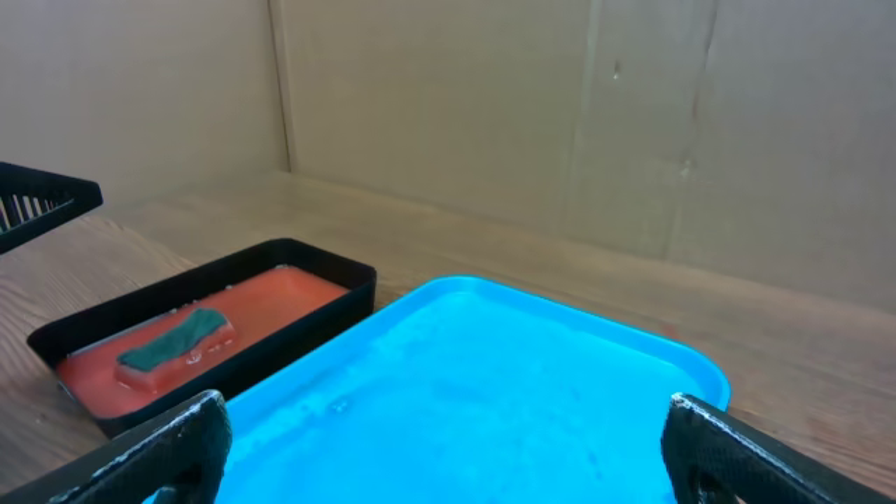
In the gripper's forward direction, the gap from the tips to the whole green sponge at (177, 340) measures 26 cm.
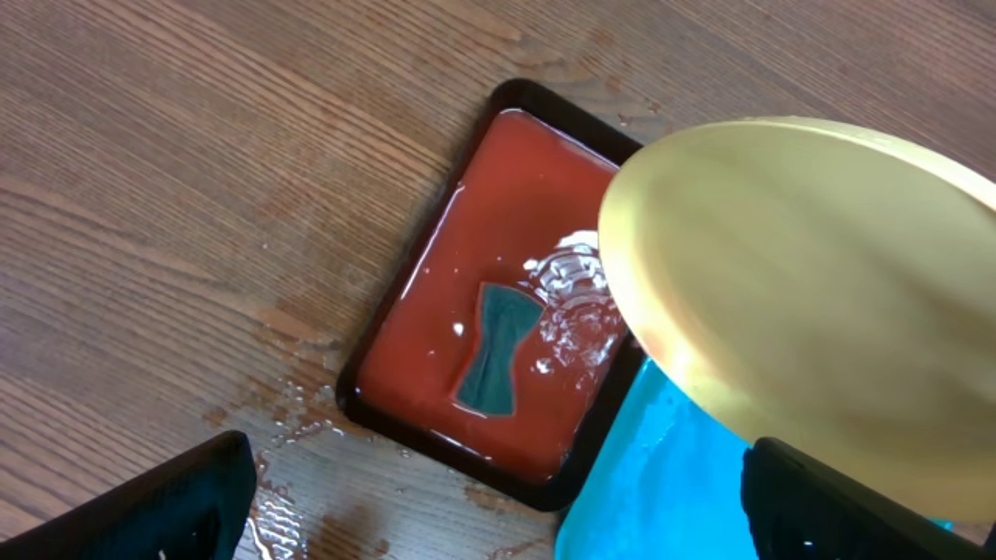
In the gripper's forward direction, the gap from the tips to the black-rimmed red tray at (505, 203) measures 31 cm.
